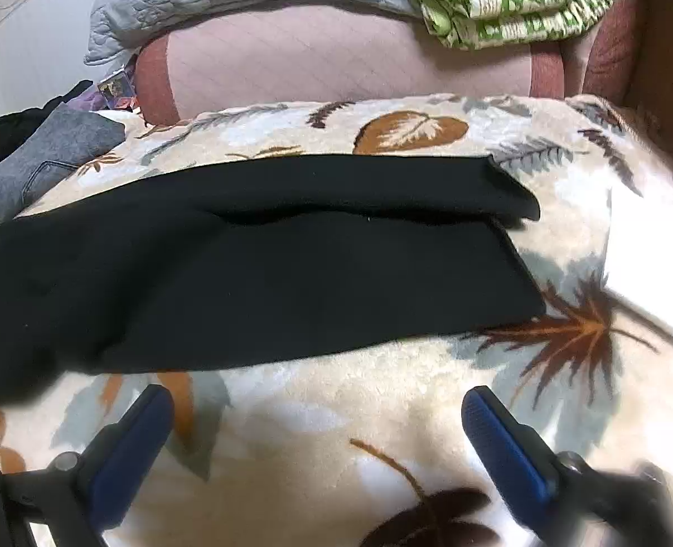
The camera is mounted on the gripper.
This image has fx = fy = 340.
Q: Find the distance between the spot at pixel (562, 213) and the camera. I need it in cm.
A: 24.1
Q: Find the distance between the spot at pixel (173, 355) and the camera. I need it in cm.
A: 17.2
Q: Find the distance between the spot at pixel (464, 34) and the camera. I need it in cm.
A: 39.1
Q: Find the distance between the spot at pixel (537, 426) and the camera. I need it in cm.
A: 13.5
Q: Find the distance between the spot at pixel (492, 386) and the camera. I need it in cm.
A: 15.5
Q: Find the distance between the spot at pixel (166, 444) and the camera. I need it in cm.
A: 14.0
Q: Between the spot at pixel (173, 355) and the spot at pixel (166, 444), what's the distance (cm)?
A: 5.1
